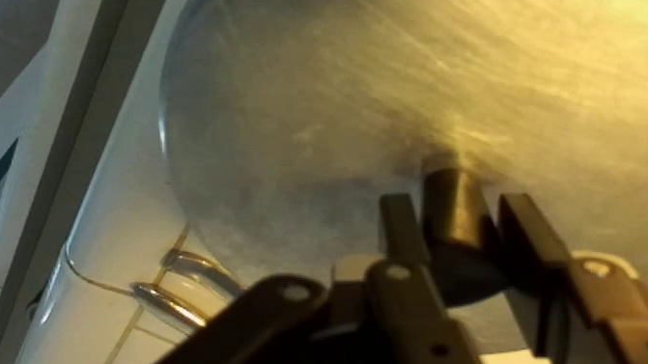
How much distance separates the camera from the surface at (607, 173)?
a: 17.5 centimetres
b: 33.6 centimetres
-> a
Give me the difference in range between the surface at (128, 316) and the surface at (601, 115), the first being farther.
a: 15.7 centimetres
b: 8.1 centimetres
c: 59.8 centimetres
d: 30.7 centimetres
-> a
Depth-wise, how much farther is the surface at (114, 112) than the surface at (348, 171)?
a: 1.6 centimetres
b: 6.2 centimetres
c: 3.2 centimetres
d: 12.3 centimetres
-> d
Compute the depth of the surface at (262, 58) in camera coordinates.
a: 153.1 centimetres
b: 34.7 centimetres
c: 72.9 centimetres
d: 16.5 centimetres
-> d
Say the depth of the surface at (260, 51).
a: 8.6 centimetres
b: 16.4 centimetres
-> b
